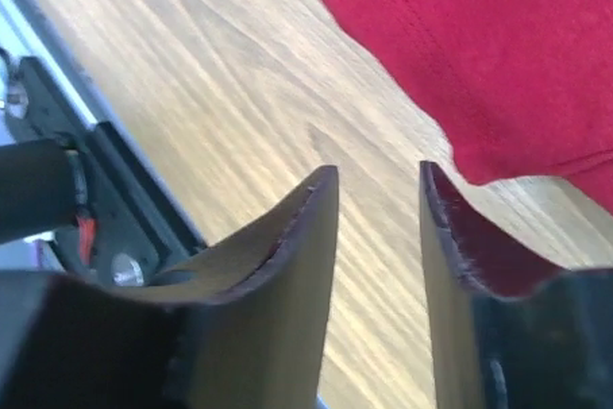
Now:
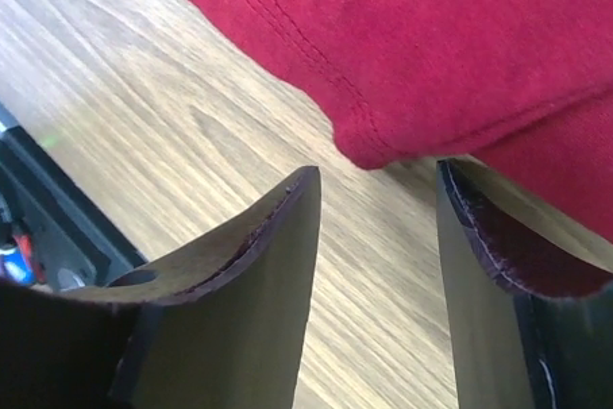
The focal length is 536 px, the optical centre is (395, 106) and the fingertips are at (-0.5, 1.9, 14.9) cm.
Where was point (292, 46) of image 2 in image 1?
[444, 85]
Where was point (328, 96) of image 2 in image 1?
[459, 126]
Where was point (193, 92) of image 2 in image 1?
[315, 112]
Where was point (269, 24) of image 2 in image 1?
[430, 67]
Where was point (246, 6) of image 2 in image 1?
[414, 51]
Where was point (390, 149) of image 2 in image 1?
[505, 169]
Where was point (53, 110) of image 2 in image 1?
[160, 110]
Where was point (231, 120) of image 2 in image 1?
[344, 139]
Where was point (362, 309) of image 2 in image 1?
[424, 308]
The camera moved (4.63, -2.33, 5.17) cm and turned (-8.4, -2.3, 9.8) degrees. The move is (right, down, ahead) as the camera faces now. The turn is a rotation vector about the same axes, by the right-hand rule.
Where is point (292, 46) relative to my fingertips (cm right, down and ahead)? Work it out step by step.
Match in image 1: (444, 85)
Lens distortion: small
Corrected for the turn = (444, 85) rotated by (8.4, 2.3, -9.8) degrees = (456, -5)
Parallax in x = 456 - 292 = 164 px
Pixels from centre = 456 - 395 = 61 px
Depth = (focal length * move right - pixels from centre * move ahead) / parallax = (536 * 4.63 - 61 * 5.17) / 164 = (2481.68 - 315.37) / 164 = 2166.31 / 164 = 13.2 cm
Right of the camera = (x - centre x) * depth / focal length = (292 - 395) * 13.2 / 536 = -2.5 cm
Down from the camera = (y - centre y) * depth / focal length = (46 - 106) * 13.2 / 536 = -1.5 cm
From the fingertips = (right, down, depth) - fingertips = (-2.5, -1.5, 13.2) - (-0.5, 1.9, 14.9) = (-2.0, -3.4, -1.7) cm
Is that point where the fingertips would close? no
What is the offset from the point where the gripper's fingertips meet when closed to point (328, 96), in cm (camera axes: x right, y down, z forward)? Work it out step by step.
Match in image 1: (459, 126)
Lens distortion: small
Corrected for the turn = (459, 126) rotated by (8.4, 2.3, -9.8) degrees = (477, 34)
Parallax in x = 477 - 328 = 149 px
Pixels from centre = 477 - 395 = 82 px
Depth = (focal length * move right - pixels from centre * move ahead) / parallax = (536 * 4.63 - 82 * 5.17) / 149 = (2481.68 - 423.94) / 149 = 2057.74 / 149 = 13.8 cm
Right of the camera = (x - centre x) * depth / focal length = (328 - 395) * 13.8 / 536 = -1.7 cm
Down from the camera = (y - centre y) * depth / focal length = (96 - 106) * 13.8 / 536 = -0.3 cm
From the fingertips = (right, down, depth) - fingertips = (-1.7, -0.3, 13.8) - (-0.5, 1.9, 14.9) = (-1.2, -2.2, -1.1) cm
Is that point where the fingertips would close? no
